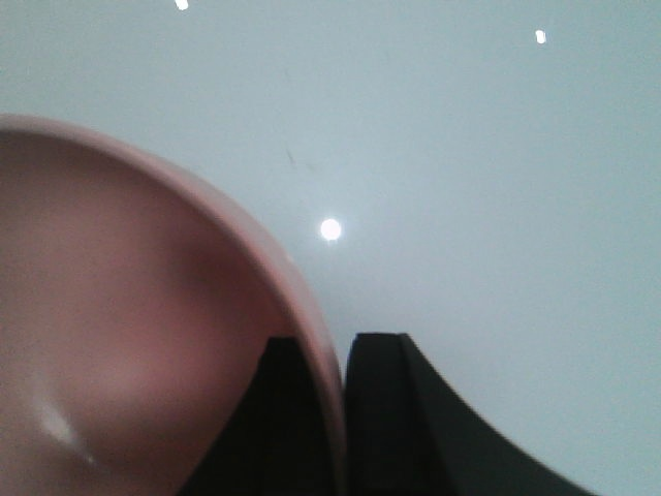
Identify whichever of the spot at pixel [244, 335] and the spot at pixel [336, 396] lies farther from the camera.

the spot at pixel [244, 335]

What's the spatial distance between the spot at pixel [315, 255] and the spot at pixel [136, 479]? A rough figure will do. Write numbers in words.

one hundred ninety-seven millimetres

Figure out whether the spot at pixel [220, 464] or the spot at pixel [315, 255] is nearer the camera.

the spot at pixel [220, 464]

